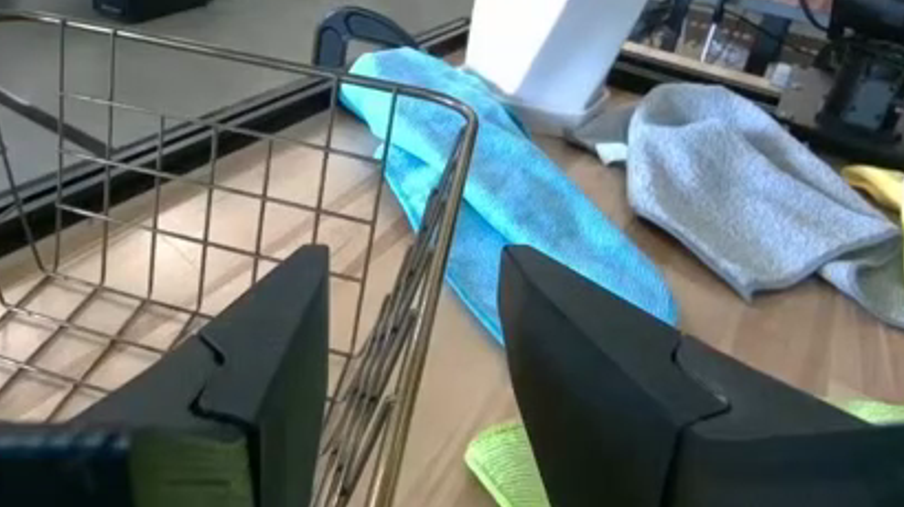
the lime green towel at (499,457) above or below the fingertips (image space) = Below
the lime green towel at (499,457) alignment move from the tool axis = Right 0.042 m, down 0.145 m
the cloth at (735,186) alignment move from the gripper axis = Right 0.236 m, down 0.123 m
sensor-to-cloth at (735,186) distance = 0.468 m
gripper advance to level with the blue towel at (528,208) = 0.298 m
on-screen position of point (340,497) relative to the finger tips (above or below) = Below
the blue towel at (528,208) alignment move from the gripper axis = Right 0.090 m, down 0.121 m
